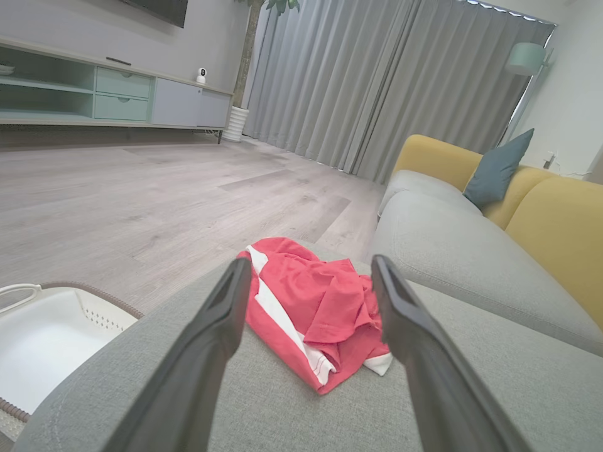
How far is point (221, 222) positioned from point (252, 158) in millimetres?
1668

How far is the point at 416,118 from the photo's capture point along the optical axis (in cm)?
356.4

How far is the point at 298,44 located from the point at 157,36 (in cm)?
182.6

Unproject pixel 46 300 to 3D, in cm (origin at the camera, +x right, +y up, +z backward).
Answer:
(-49.3, -14.4, -58.4)

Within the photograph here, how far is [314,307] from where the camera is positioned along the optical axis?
1.087 feet

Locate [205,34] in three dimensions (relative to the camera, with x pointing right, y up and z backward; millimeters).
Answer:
(-874, 1743, -2842)

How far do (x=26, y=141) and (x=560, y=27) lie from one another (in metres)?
4.442

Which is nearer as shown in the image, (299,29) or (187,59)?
(187,59)

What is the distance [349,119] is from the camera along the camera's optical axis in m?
3.764

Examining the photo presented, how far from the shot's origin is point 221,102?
9.494ft

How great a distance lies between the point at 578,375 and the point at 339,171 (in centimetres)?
353.3

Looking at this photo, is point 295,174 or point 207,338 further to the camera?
point 295,174

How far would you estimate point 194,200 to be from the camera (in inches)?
63.04

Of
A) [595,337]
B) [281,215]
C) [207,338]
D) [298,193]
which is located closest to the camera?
[207,338]

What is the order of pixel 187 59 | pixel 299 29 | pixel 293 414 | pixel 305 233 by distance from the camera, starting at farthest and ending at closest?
pixel 299 29 → pixel 187 59 → pixel 305 233 → pixel 293 414

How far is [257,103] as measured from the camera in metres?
4.035

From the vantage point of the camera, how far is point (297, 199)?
217.1cm

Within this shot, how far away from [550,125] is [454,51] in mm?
1541

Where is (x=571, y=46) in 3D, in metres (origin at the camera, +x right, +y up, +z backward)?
(2.222, 1.482, -2.416)

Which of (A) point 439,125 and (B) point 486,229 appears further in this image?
(A) point 439,125

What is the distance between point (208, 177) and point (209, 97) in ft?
3.530

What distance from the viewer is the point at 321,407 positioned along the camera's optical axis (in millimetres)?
258

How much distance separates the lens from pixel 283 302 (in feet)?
1.117
